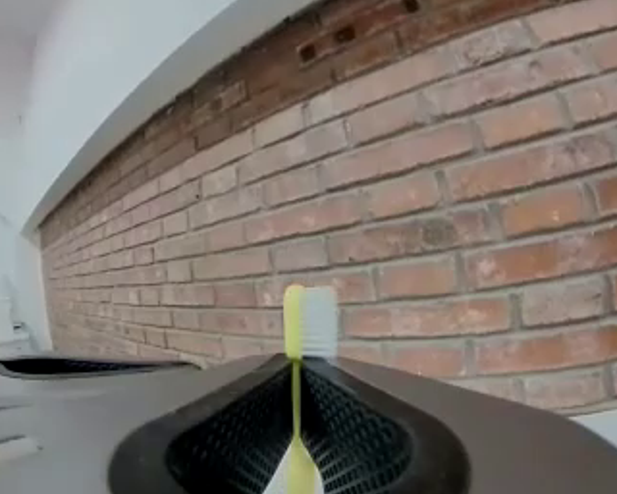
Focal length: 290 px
How far does point (344, 149) lie from the point of view of this shot?
1. 368.1 cm 2. 87.5 cm 3. 42.6 cm 4. 179.4 cm
3
How far does point (170, 190) lie from the point of view of this shot?
1. 67.2 cm 2. 129.5 cm
1
How far does point (342, 342) lie from the point of view of this shot?
1. 89.3 cm 2. 45.4 cm 3. 23.1 cm
2
How far does point (157, 51) lie from the point of view of this shot?
1. 44.9 cm 2. 92.1 cm
1
How far does point (290, 323) lie from the point of view of this shot?
1. 5.2 cm 2. 11.0 cm
2
